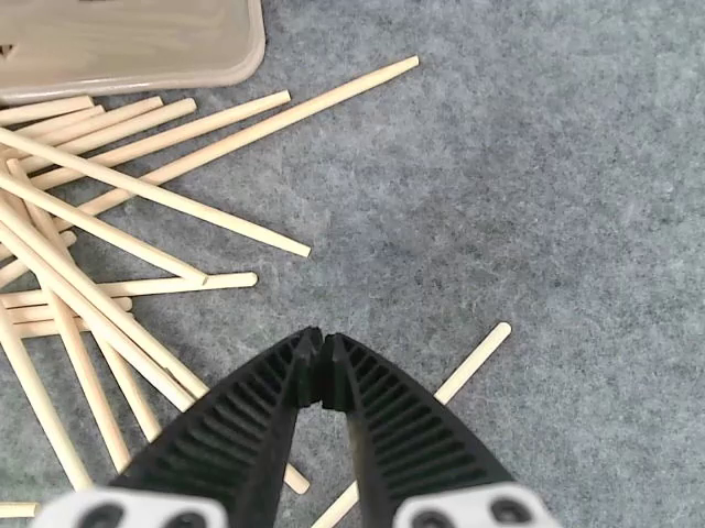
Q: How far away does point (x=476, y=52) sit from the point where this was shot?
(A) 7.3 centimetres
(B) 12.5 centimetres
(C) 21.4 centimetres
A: (C)
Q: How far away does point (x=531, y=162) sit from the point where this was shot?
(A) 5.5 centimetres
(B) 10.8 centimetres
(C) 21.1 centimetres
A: (C)
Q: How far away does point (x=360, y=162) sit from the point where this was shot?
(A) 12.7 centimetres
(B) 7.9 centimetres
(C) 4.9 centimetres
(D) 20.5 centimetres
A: (D)
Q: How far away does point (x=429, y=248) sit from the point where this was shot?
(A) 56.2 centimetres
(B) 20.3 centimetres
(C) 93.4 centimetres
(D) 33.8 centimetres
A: (B)
